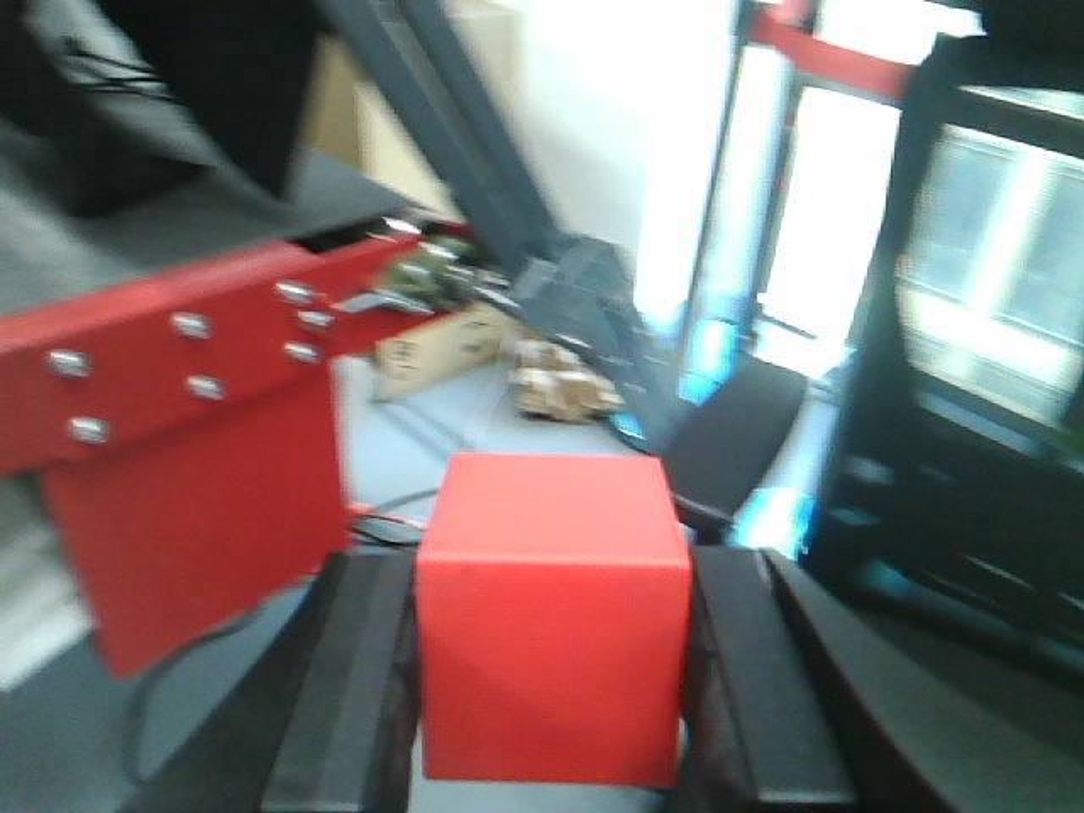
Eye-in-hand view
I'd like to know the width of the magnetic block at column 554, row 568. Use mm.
Approx. 32 millimeters.
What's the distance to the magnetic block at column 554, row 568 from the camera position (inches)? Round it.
Approx. 4 inches.
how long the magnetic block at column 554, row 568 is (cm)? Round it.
Approx. 4 centimeters.
